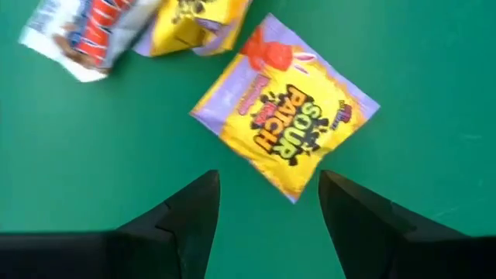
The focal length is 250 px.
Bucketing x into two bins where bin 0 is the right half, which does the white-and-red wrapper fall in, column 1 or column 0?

column 1

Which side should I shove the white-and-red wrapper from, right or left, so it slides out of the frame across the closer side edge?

right

